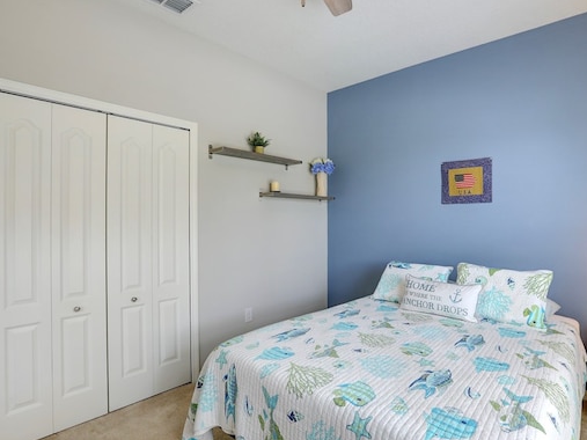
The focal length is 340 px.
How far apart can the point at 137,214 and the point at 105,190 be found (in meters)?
0.25

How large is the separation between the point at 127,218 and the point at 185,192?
1.53 ft

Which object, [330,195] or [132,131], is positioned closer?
[132,131]

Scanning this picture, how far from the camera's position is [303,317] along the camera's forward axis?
232cm

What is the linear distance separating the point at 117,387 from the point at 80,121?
1.78 m

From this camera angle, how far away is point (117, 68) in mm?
2410

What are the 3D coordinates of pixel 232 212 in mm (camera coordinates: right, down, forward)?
(-534, -63, 3039)

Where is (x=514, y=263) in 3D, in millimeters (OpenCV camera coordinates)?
(1807, 356, 2646)

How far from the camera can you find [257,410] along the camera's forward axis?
1.56 m

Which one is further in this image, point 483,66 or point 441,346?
point 483,66

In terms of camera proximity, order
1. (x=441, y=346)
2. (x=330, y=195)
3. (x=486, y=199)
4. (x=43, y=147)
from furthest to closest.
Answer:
(x=330, y=195) > (x=486, y=199) > (x=43, y=147) > (x=441, y=346)

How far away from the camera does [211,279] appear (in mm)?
2897

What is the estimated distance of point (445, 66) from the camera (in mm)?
3035

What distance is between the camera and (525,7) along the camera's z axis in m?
2.30

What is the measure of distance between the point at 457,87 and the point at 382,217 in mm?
1375

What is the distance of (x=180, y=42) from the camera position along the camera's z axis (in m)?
2.71

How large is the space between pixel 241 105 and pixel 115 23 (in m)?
1.07

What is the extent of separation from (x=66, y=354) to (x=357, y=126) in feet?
10.5

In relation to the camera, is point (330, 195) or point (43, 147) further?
point (330, 195)

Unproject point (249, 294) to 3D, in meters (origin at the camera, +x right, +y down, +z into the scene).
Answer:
(-0.40, 0.70, 3.17)

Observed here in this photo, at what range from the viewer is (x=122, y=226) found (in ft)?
7.92

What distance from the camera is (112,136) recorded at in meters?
2.37

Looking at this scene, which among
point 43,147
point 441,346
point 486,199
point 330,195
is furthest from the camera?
point 330,195
